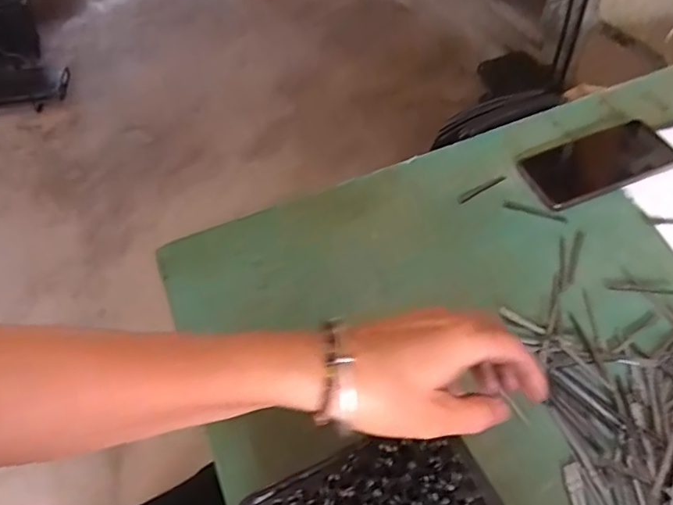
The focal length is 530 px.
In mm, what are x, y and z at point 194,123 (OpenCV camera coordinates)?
(-433, -391, 1595)

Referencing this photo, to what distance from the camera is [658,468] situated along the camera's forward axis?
37.8cm

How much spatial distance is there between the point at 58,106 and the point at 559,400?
1763 mm

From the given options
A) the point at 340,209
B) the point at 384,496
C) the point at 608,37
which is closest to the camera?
the point at 384,496

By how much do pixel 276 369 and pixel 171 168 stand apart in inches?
56.45

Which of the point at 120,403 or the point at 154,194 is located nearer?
the point at 120,403

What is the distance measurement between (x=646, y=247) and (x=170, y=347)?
0.459 metres

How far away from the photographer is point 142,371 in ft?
0.916

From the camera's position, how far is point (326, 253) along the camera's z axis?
516mm

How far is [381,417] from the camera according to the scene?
26.7cm

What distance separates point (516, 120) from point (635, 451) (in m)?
0.388

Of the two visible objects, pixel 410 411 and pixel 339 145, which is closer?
pixel 410 411

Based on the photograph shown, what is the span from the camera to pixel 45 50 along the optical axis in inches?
85.26

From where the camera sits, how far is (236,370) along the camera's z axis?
26.8 cm

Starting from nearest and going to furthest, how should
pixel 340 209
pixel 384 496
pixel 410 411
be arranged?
pixel 410 411 → pixel 384 496 → pixel 340 209

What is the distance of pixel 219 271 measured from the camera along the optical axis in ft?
1.688

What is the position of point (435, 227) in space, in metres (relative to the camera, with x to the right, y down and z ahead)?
(0.101, -0.025, 0.535)

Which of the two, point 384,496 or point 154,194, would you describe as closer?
point 384,496

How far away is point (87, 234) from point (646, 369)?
1300 mm

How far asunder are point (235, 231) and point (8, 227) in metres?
1.175

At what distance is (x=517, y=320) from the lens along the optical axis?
46.2 cm

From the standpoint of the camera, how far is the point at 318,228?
1.733ft

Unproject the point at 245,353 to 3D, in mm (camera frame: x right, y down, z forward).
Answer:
(-47, 52, 273)
